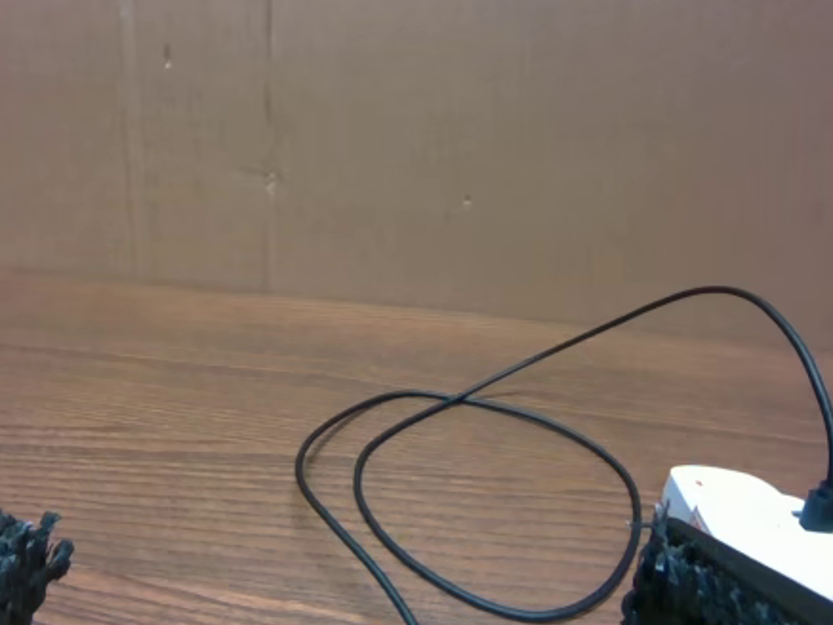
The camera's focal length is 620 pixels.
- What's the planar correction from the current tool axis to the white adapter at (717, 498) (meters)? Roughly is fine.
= 0.19 right; 0.14 down
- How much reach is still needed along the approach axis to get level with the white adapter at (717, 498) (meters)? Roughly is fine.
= 0.17
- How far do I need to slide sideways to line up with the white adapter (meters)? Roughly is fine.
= 0.19 right
